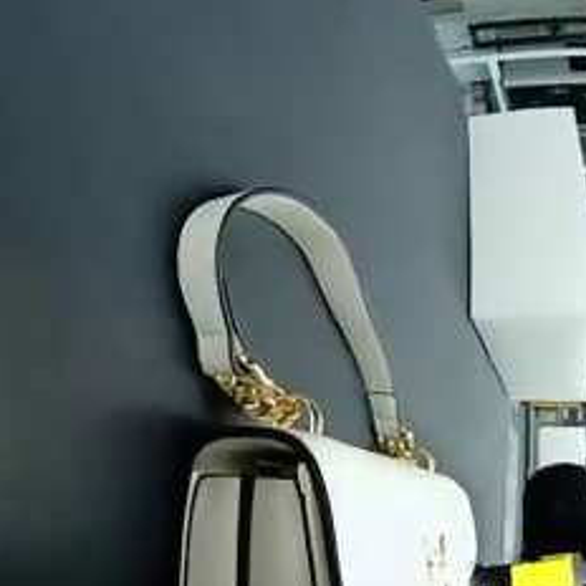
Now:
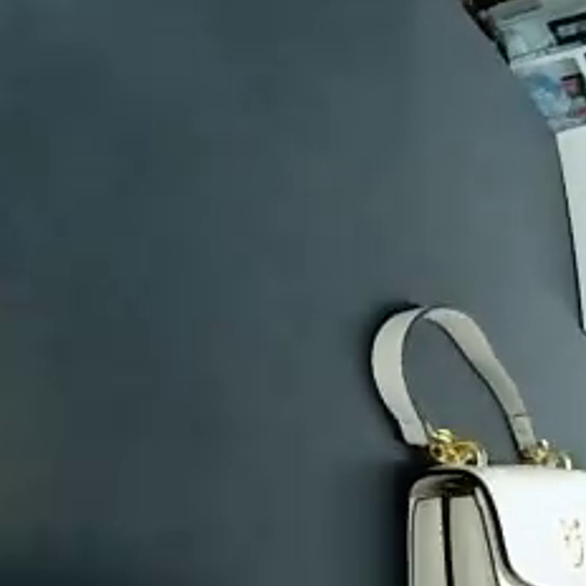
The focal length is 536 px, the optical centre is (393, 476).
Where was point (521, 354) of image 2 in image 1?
[406, 329]
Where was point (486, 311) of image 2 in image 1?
[375, 273]
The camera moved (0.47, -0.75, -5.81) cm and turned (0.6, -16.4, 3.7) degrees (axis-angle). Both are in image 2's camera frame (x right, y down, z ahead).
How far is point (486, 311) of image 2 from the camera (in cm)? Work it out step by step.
In image 1: (375, 273)
Lens distortion: too large to triangulate
Depth: about 37.7 cm
